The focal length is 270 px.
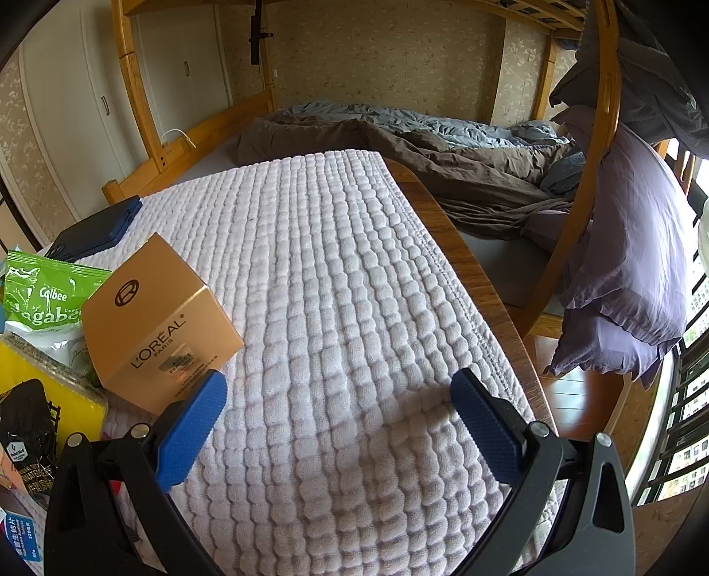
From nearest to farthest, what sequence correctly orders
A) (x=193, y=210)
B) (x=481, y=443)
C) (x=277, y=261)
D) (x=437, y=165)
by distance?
(x=481, y=443), (x=277, y=261), (x=193, y=210), (x=437, y=165)

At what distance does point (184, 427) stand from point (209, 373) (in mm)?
31

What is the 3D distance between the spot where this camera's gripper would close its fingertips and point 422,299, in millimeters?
57

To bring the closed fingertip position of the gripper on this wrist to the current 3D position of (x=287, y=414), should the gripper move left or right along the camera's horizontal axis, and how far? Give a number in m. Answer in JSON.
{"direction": "left", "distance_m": 0.024}

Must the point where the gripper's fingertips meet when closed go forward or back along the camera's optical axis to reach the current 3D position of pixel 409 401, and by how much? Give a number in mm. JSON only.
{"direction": "back", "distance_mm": 19}

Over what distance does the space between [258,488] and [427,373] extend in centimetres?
9.0

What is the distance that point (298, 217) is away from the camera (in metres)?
0.188

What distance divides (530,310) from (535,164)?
768 mm

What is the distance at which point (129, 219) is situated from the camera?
0.203 meters

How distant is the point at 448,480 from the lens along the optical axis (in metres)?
0.087

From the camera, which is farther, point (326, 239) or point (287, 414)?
point (326, 239)

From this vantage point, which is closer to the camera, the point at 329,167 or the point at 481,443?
the point at 481,443

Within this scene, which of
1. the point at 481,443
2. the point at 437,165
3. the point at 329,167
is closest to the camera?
the point at 481,443

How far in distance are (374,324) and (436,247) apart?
72 millimetres

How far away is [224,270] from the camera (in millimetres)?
160

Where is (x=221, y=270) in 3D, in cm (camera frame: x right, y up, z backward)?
(-7.5, 1.9, -16.1)

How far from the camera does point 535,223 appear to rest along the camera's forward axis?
678 millimetres

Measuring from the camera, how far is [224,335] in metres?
0.111

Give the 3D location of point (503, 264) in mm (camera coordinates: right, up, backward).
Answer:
(493, 106, -719)

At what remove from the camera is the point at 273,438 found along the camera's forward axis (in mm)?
102

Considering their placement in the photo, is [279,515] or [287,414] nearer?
[279,515]

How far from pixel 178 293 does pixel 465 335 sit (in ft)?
0.429

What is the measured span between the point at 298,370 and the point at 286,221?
0.110 m

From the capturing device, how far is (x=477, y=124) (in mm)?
1384

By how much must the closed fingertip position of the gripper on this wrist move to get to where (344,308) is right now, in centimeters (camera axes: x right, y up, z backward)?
(0.1, 3.2, -1.1)

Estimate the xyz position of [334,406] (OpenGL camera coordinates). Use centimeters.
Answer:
(-0.3, -4.5, -11.0)

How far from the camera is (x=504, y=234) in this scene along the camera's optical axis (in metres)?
0.755
